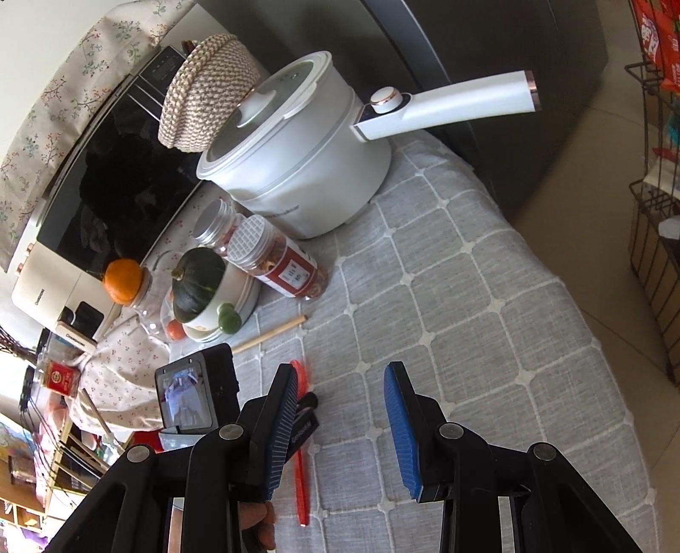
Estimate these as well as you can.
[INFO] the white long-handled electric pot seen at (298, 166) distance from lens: 34 cm.
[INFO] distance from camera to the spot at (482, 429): 22 cm.
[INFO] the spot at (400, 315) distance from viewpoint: 32 cm.
